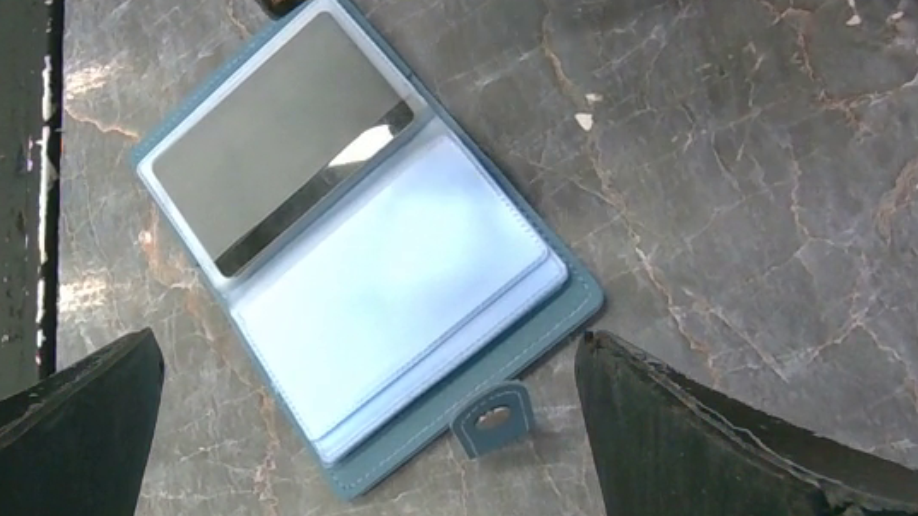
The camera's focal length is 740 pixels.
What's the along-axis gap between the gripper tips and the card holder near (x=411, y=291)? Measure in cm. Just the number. 5.7
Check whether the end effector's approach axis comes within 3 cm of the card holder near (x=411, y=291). No.
